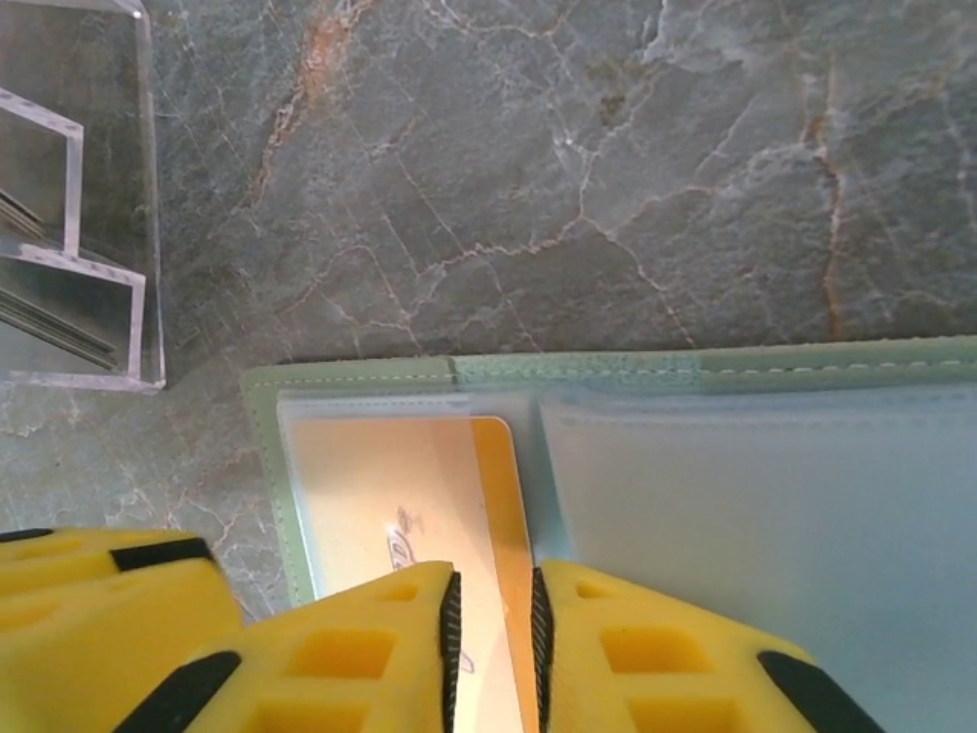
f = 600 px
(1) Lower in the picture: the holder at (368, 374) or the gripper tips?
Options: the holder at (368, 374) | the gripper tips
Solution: the gripper tips
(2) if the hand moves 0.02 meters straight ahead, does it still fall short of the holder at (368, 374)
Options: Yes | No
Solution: Yes
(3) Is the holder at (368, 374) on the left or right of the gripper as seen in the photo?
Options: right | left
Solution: left
